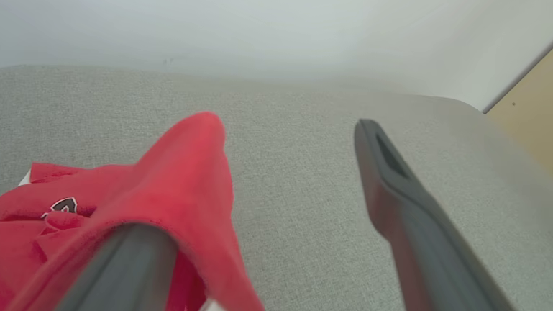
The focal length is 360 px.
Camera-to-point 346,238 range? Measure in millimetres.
About 398 mm.

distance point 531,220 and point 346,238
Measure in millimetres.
424 mm or so.

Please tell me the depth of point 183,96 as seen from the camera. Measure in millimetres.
Depth: 450 mm.

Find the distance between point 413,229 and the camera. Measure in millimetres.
I'd estimate 79 mm.

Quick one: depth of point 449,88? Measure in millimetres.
Maybe 1103 mm.

